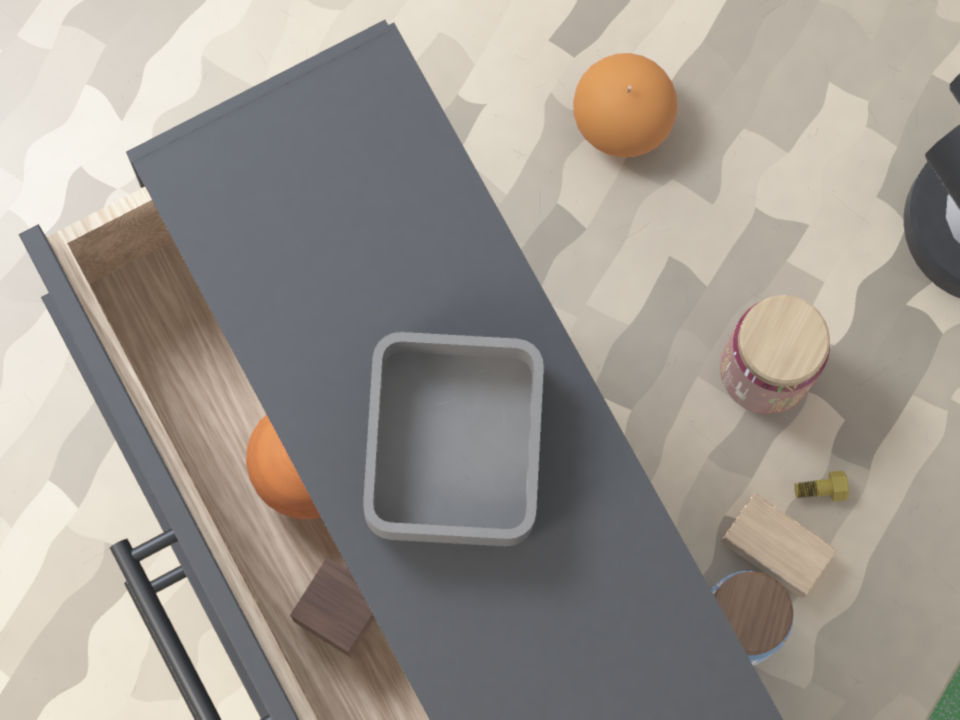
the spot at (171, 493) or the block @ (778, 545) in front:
spot at (171, 493)
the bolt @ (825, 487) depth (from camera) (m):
1.90
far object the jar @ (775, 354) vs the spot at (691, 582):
jar @ (775, 354)
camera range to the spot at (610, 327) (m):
1.93
